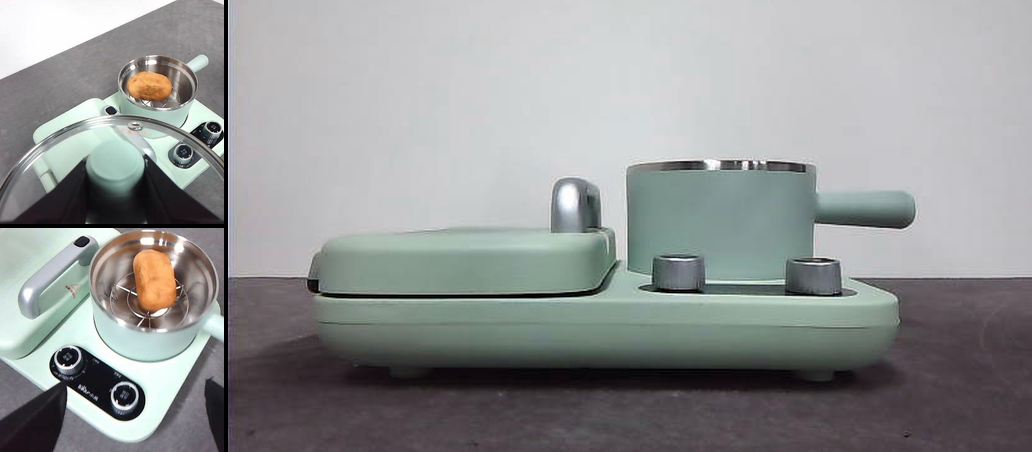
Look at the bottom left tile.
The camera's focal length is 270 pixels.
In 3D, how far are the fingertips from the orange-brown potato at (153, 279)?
222 mm
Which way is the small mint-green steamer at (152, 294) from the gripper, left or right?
right
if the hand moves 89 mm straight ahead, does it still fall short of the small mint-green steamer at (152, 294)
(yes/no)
yes
